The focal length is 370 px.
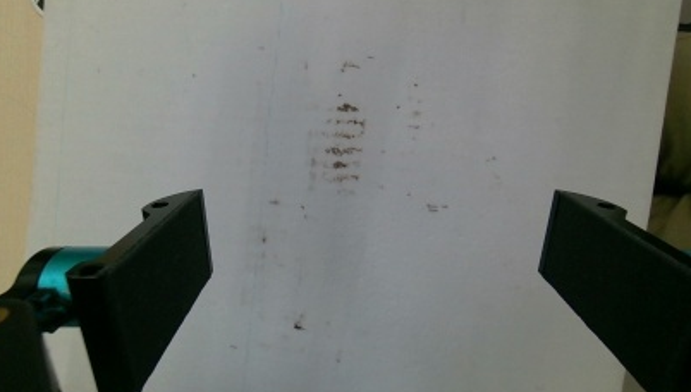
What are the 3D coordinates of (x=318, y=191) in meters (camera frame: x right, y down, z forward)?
(-0.021, -0.003, 0.299)

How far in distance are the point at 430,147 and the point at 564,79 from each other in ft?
0.371

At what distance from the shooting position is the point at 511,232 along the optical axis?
0.290m

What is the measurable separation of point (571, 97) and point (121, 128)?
1.185ft

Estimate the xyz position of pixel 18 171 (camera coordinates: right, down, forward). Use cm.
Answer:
(-28.8, -2.2, 32.3)

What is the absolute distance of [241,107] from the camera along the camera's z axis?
0.301 meters

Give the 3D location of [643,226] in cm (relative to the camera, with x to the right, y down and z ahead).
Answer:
(22.7, 2.3, 28.4)

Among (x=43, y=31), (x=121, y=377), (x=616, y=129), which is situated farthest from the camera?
(x=43, y=31)

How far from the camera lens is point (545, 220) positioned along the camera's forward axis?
0.948 feet

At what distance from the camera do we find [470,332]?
294 mm

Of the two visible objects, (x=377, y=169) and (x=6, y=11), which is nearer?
(x=377, y=169)

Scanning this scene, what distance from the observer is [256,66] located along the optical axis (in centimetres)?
30.0

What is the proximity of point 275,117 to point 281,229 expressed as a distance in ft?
0.295

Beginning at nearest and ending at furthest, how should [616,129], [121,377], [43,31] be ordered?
[121,377] < [616,129] < [43,31]

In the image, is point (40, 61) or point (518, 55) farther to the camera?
point (40, 61)

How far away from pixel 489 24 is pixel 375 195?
0.517 feet

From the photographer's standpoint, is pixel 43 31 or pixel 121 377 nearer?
pixel 121 377

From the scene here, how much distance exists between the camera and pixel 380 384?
300 millimetres

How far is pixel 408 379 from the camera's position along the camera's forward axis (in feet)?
0.978

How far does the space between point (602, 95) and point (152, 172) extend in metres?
0.362

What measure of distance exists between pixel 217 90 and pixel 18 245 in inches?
8.85

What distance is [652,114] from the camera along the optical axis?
0.924ft

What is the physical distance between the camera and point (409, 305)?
29.6cm
